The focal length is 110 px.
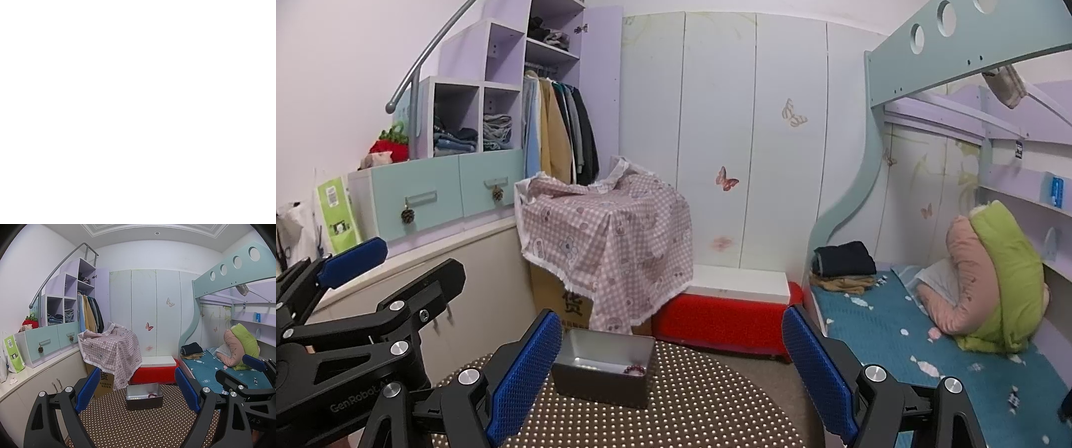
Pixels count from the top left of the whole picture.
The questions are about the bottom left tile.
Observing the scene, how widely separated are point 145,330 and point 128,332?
0.36 meters

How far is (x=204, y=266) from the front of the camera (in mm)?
1358

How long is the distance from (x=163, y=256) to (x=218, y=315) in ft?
4.75

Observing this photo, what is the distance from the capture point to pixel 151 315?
5.452ft

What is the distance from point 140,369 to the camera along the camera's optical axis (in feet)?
4.83

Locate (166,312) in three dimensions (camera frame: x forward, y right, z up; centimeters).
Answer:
(163.1, 44.4, 43.7)

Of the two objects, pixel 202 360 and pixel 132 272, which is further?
pixel 132 272

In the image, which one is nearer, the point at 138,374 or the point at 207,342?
the point at 138,374

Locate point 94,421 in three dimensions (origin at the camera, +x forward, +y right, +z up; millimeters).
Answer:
(292, -169, -314)

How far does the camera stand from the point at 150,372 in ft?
4.83

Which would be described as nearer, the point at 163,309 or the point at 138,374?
the point at 138,374

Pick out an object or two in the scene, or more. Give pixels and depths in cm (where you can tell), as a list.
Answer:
- pale bead strand [136,398]
- grey metal tin [144,396]
- round dotted tabletop [138,427]: 28.0 cm
- dark red bead bracelet [153,395]

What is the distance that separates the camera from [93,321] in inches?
52.45

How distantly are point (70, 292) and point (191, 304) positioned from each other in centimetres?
182.8

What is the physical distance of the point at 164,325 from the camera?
1.68m

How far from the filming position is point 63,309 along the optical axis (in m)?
0.89

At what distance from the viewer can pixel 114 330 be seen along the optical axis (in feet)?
5.27

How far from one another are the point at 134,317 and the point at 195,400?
1.68m
